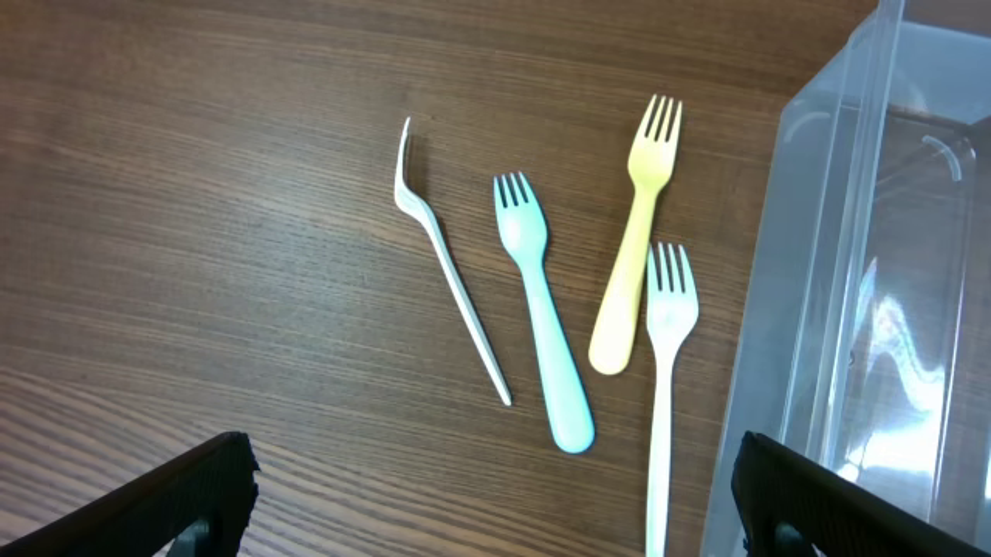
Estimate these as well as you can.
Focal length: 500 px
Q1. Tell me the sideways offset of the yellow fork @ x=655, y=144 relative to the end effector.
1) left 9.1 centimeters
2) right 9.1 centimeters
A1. 2

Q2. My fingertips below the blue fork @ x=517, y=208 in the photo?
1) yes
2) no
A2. 1

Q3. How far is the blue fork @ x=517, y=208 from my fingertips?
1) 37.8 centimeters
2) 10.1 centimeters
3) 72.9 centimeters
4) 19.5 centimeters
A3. 4

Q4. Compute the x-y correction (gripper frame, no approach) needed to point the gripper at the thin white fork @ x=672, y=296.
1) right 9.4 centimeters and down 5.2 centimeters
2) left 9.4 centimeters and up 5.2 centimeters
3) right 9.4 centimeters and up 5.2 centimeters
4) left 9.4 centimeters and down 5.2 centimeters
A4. 1

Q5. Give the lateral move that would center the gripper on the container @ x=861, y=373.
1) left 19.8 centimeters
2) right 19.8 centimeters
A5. 2

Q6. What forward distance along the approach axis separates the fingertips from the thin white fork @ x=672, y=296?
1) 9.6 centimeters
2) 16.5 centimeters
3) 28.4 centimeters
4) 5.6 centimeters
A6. 2

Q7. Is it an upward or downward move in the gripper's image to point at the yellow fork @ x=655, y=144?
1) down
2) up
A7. 2

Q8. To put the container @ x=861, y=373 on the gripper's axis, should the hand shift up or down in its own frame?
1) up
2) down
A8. 2

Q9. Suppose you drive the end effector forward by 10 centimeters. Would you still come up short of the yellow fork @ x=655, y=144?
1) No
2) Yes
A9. 2

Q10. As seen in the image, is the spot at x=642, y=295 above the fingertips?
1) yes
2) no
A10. 1

